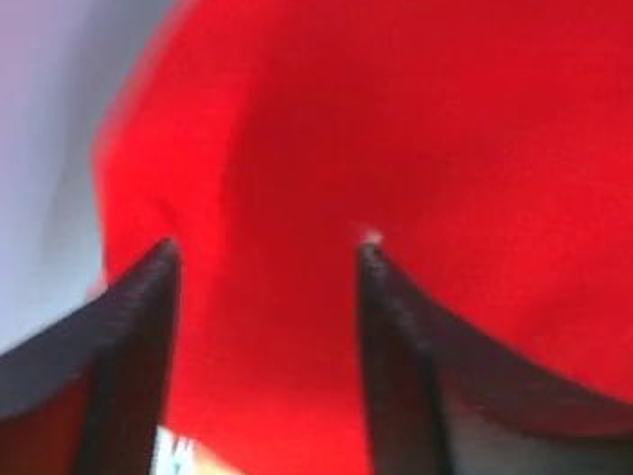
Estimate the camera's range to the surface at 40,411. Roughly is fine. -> That's 67 mm.
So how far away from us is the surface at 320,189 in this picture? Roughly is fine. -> It's about 187 mm away.
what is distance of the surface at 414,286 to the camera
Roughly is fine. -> Its depth is about 125 mm.
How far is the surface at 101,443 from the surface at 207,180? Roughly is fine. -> Just about 105 mm.
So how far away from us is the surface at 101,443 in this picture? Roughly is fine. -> 86 mm from the camera.
